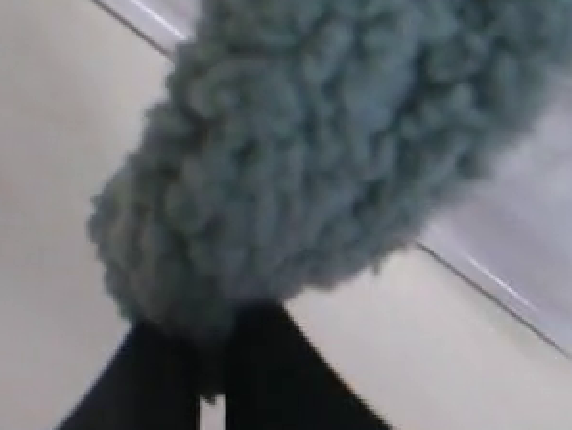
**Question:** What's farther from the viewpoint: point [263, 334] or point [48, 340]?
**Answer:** Point [48, 340].

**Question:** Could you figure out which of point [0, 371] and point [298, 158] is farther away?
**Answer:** Point [0, 371].

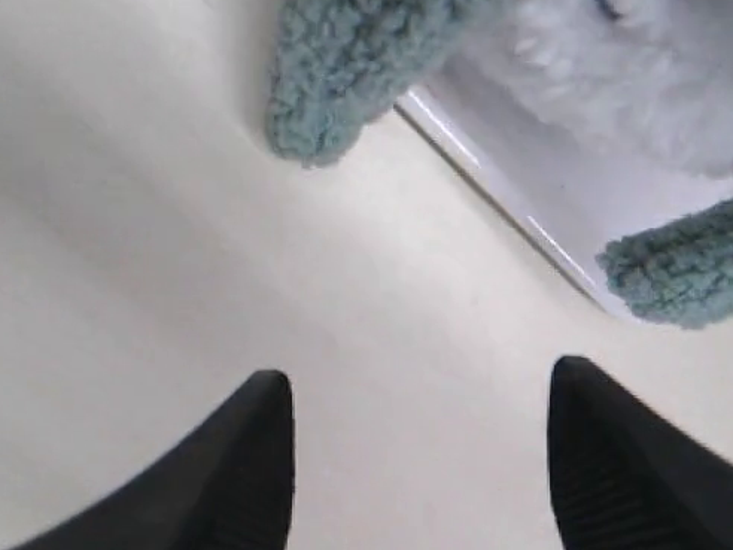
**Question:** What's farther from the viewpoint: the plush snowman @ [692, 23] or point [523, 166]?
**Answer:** Point [523, 166].

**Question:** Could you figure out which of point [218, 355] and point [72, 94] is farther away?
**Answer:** Point [218, 355].

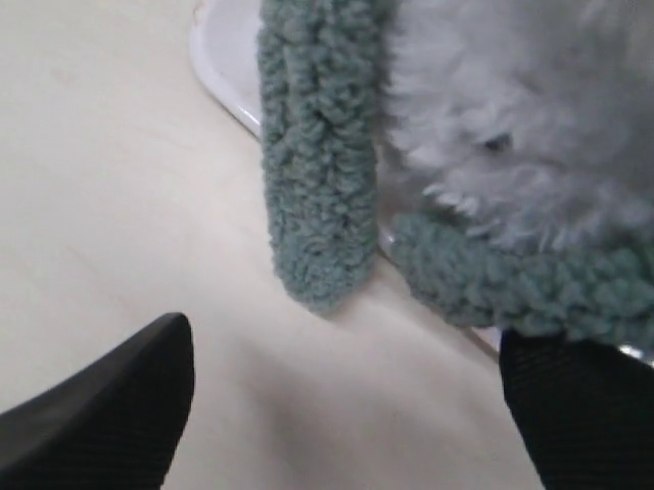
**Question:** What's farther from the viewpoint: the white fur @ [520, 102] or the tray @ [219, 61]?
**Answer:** The tray.

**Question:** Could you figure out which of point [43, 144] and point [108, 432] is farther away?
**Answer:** Point [43, 144].

